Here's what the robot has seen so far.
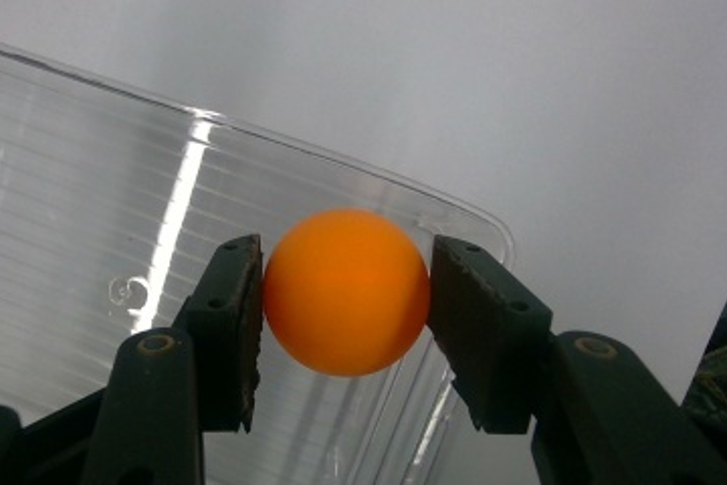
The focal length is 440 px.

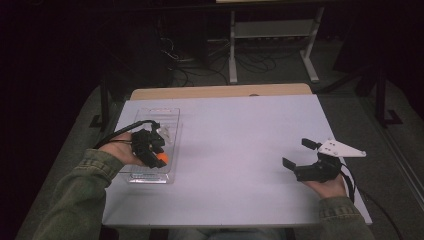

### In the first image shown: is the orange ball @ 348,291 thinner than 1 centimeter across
No.

